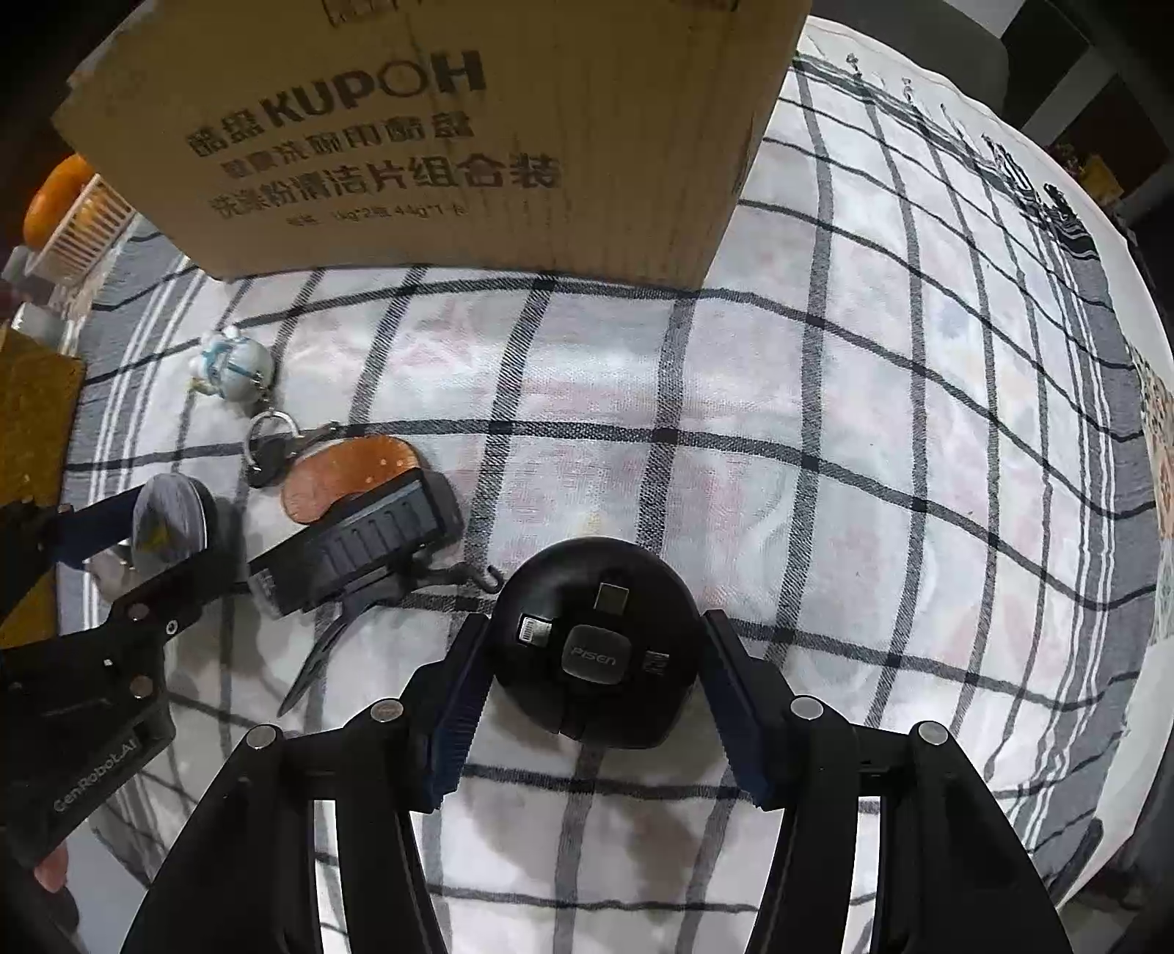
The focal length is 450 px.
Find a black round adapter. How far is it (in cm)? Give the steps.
Location: (593, 627)
Edge pixels: (495, 606), (697, 672)
Size in pixels = sqrt((697 - 495)^2 + (672 - 606)^2) = 213 px
True size: about 5.3 cm
Depth = focal length * true size / size in pixels = 450 * 5.3 / 213 = 11.2 cm
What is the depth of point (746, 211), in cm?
15.4
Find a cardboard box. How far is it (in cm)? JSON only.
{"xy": [580, 137], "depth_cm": 8.0}
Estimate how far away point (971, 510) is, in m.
0.140
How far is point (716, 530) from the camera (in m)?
0.139
